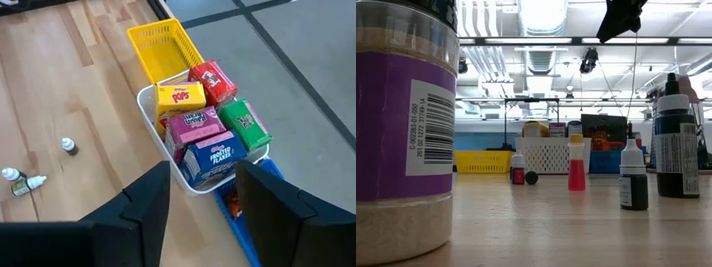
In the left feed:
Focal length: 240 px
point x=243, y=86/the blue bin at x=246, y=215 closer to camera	the blue bin at x=246, y=215
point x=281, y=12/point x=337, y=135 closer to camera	point x=337, y=135
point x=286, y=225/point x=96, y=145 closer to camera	point x=286, y=225
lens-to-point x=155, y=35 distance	0.520 m
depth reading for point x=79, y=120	0.454 m
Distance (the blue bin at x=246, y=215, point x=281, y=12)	2.273 m
